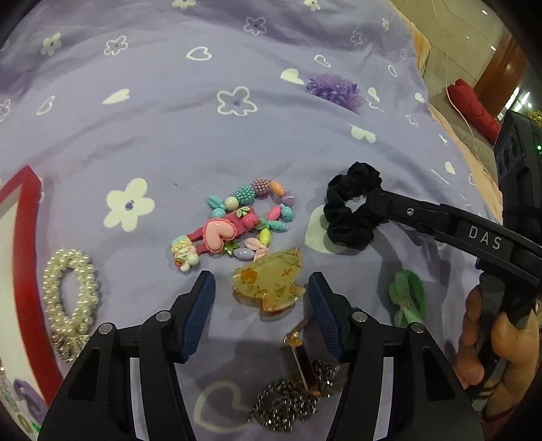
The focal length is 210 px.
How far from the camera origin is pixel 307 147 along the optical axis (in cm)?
18.0

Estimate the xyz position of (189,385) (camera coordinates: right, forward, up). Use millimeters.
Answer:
(-41, 87, -92)

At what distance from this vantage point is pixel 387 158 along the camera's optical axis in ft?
0.64

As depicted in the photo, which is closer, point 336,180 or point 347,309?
point 347,309

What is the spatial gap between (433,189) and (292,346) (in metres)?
0.26

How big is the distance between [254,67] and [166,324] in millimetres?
317

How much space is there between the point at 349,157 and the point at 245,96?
126mm

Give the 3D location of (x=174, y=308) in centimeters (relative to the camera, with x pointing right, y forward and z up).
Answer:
(-3.9, 8.3, -3.8)

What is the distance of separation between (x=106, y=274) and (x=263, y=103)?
0.21m

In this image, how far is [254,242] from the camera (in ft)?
0.43

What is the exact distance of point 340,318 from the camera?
7.6 centimetres

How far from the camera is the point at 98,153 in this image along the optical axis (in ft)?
0.45

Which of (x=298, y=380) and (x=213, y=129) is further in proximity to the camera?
(x=213, y=129)

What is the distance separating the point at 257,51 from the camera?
25.3cm

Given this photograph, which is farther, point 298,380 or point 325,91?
point 325,91

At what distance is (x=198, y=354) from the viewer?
0.10 metres

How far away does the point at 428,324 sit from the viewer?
11.8 centimetres
